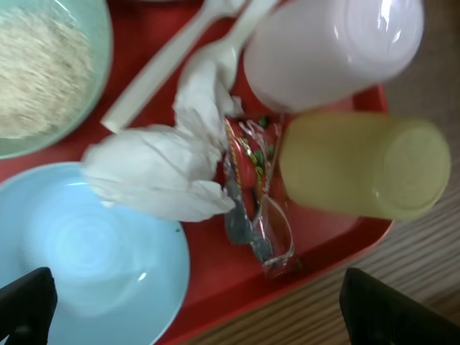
**If this photo were turned upside down, which would then appear higher in it: the white cup or the white tissue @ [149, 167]?**
the white tissue

**In the picture, is moving to the white cup from the centre a move away from or towards the left edge?**
away from

**After turning the picture upside down, would the white tissue end up nearer the bottom edge than the white cup?**
no

**If a scanner read the photo column by column starting from the left, which would it reach first: the white tissue or the white cup?**
the white tissue

**To centre the white tissue in the next shot, should the wrist yaw left or right?**
left

